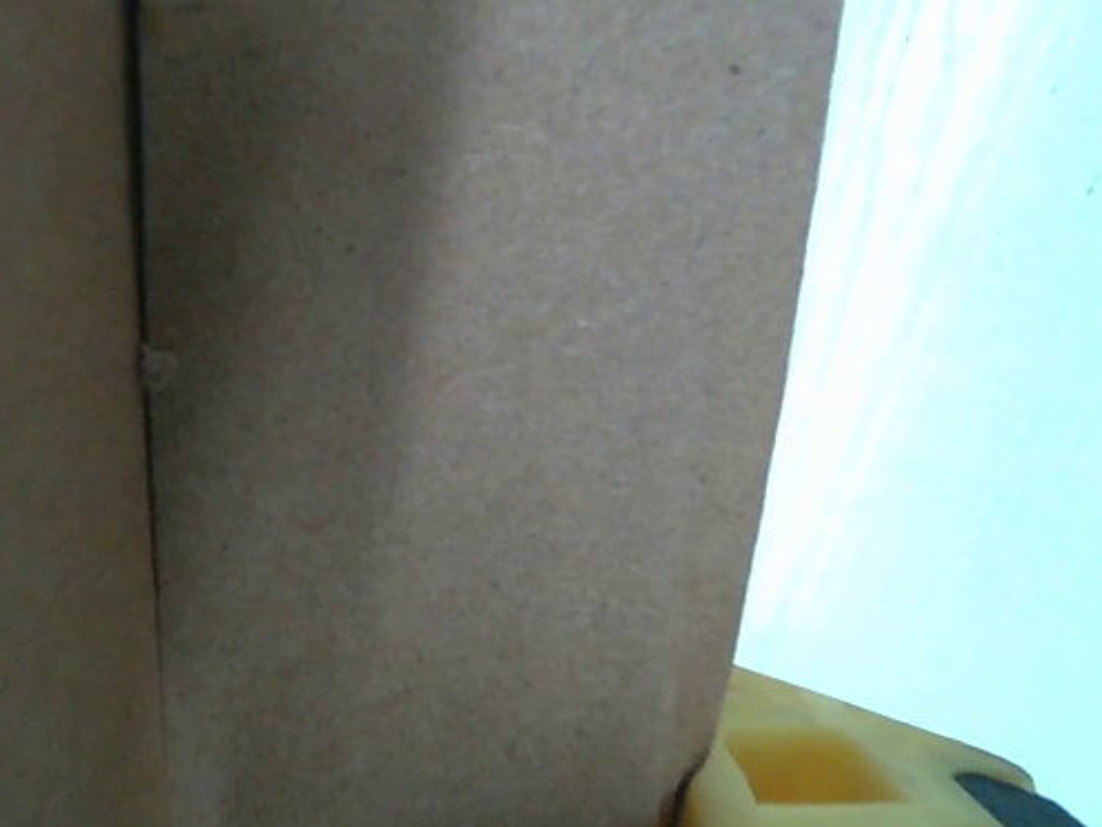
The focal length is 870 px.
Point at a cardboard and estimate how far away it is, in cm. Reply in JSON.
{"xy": [489, 78], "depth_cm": 5.3}
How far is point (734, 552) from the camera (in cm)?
6.2
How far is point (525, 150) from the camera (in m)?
0.055
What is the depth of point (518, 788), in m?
0.064
